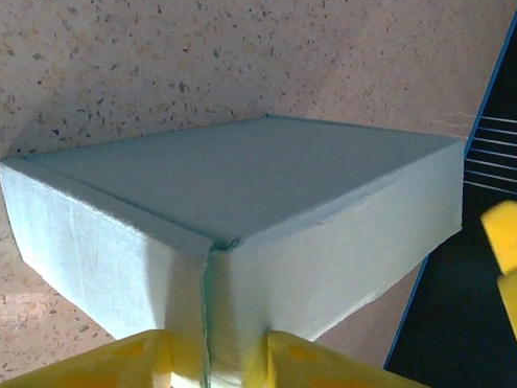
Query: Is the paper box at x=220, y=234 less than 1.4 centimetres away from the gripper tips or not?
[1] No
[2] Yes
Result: 1
